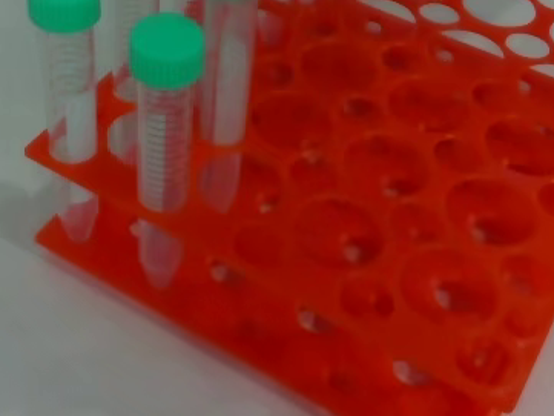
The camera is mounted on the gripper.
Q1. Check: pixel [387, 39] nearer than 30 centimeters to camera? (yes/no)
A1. no

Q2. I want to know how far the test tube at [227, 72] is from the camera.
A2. The range from the camera to the test tube at [227, 72] is 29.3 centimeters.

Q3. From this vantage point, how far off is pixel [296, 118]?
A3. From where the picture was taken, pixel [296, 118] is about 34.2 centimeters away.

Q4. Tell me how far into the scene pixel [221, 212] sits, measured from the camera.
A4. From the viewpoint of this photo, pixel [221, 212] is 29.5 centimeters away.

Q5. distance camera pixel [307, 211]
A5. From where the picture was taken, pixel [307, 211] is about 31.0 centimeters away.

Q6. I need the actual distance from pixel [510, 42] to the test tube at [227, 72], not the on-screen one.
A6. From pixel [510, 42] to the test tube at [227, 72] it is 14.1 centimeters.

